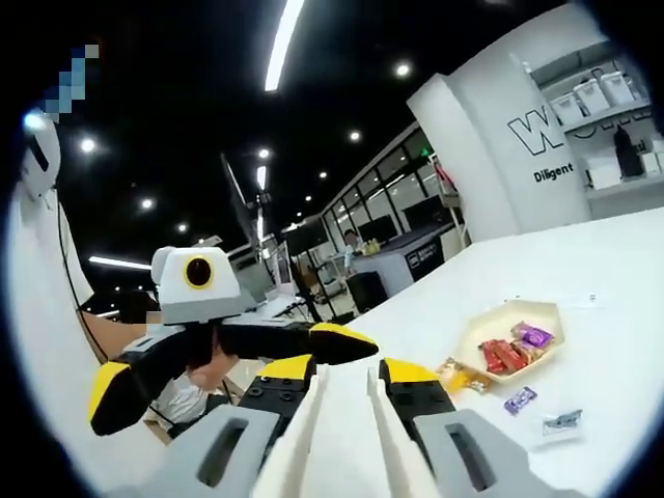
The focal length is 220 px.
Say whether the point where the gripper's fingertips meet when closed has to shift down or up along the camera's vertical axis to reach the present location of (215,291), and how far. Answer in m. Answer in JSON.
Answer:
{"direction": "up", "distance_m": 0.029}

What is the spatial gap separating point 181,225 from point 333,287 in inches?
141.28

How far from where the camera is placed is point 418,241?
7.796 feet

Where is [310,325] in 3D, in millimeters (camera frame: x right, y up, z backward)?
(-27, -52, -165)

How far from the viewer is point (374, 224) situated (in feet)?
10.276

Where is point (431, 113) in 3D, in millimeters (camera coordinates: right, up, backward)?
(1089, 1849, -2175)

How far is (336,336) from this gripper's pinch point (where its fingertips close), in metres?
0.025

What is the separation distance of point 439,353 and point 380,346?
17.7 cm

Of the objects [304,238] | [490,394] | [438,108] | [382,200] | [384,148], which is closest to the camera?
[490,394]

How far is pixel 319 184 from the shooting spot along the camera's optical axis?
16.010ft

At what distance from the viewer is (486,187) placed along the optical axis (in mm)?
2039

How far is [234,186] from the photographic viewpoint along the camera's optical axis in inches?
32.00

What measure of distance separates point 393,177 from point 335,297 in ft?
9.025

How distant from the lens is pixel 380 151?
156.99 inches

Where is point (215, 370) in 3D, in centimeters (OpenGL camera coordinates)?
(-11.2, -9.6, -14.7)

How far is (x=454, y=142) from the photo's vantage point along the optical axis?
2120 millimetres

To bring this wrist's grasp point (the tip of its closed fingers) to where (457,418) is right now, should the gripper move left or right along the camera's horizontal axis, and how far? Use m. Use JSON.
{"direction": "right", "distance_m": 0.026}

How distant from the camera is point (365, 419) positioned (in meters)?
0.289

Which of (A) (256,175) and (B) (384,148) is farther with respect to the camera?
(B) (384,148)

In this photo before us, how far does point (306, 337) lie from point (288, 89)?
280.8 centimetres

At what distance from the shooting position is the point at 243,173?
319.6 centimetres

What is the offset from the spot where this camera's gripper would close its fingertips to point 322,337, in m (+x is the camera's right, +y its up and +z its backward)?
(-0.027, 0.000, -0.020)

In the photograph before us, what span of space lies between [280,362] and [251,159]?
3.621 m

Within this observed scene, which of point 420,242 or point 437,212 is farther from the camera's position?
point 437,212

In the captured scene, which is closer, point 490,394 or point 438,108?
point 490,394

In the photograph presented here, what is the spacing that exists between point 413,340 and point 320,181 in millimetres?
4763

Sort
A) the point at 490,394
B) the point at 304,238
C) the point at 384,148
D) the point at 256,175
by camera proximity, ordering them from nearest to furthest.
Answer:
the point at 490,394 → the point at 304,238 → the point at 256,175 → the point at 384,148
